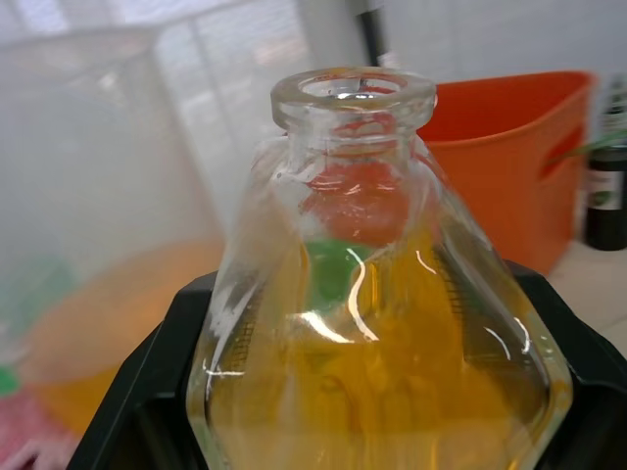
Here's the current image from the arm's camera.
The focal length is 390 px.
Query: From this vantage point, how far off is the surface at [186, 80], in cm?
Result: 59.9 centimeters
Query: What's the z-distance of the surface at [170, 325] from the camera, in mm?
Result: 66 millimeters
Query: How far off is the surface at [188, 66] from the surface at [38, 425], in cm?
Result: 51.6 centimeters
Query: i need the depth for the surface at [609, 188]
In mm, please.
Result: 306 millimeters
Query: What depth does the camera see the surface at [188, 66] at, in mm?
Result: 593 millimeters
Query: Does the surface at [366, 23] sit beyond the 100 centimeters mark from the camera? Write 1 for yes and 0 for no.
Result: 0
